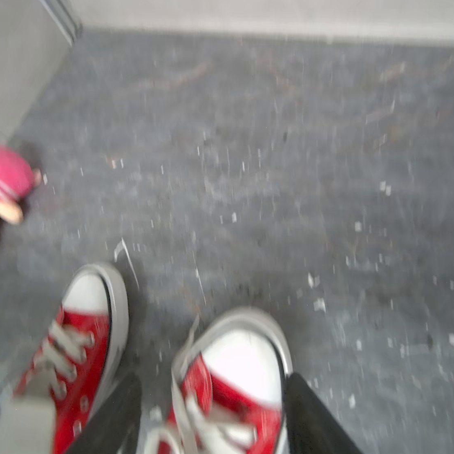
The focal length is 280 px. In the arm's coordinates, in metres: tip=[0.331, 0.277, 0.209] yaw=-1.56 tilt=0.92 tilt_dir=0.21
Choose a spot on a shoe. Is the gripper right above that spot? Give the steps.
Shoe: at (223, 430)
Going straight down, the gripper lands at: (262, 373)
Error right in the image: about -0.031 m
Error up in the image: about -0.038 m
Image right, in the arm's axes = (cos(yaw), sin(yaw)) = (cos(-1.56), sin(-1.56)) = (0.011, -1.000)
Image up, in the arm's axes = (-sin(yaw), cos(yaw)) = (1.000, 0.011)
Move = error right * image right + error up * image up = -0.031 * (0.011, -1.000) + (-0.038) * (1.000, 0.011) = (-0.038, 0.031) m
Goal = tip + move = (0.331, 0.277) + (-0.038, 0.031) = (0.293, 0.308) m
Distance to move = sqrt((-0.038)^2 + 0.031^2) = 0.049 m
Lined up (within 0.02 m)? 0.049 >= 0.02, so no
